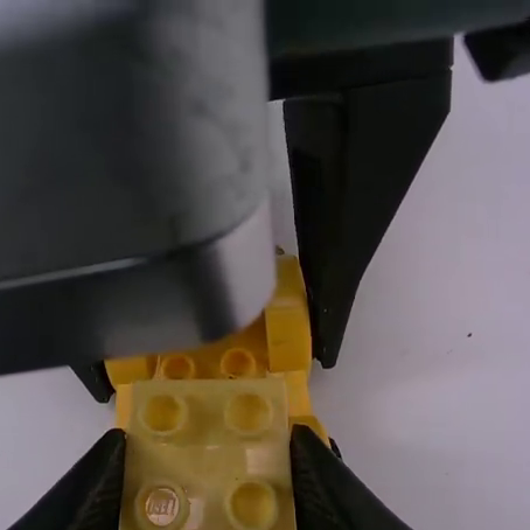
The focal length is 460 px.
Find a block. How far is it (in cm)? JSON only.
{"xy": [207, 495], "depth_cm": 8.3}
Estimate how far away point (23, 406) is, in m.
0.143
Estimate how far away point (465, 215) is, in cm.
16.4
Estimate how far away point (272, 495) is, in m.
0.082
